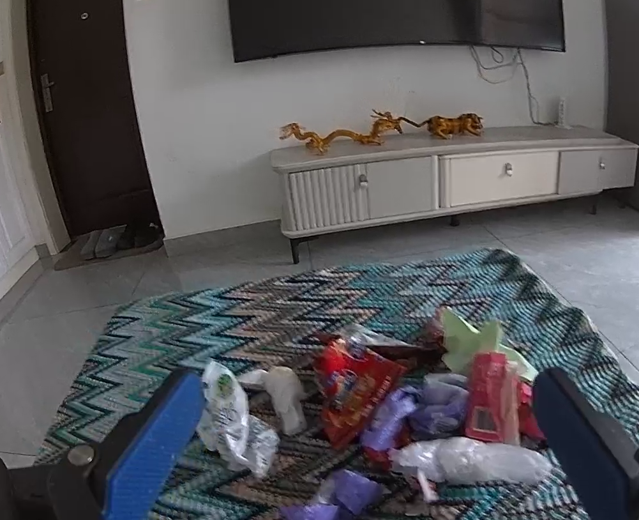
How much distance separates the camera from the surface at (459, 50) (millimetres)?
The camera is 1515 mm from the surface at (459, 50).

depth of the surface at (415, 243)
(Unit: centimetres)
Around 159.2 cm.

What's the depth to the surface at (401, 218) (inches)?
Maybe 61.1 in.

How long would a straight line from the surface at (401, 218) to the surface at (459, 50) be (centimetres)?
~83.4 cm

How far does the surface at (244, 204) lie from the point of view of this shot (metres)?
It's 1.745 m away.

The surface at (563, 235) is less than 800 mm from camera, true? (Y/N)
N

